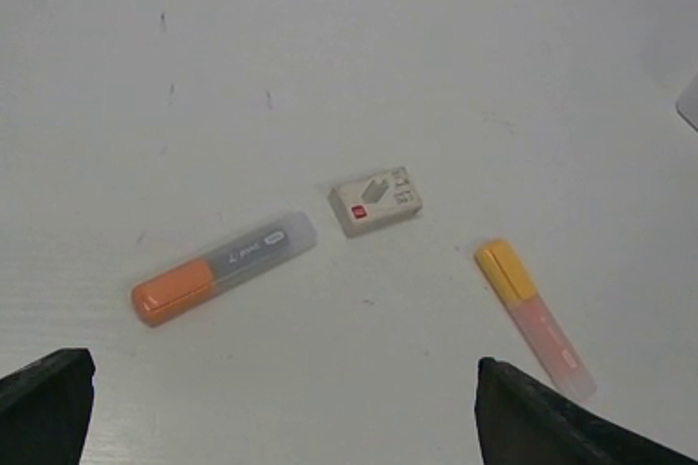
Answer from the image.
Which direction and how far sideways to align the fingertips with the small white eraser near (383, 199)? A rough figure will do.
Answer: Right by 5 centimeters
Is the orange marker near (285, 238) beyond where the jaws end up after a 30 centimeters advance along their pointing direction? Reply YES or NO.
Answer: NO
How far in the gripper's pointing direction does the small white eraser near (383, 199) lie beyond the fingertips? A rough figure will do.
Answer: 25 centimeters
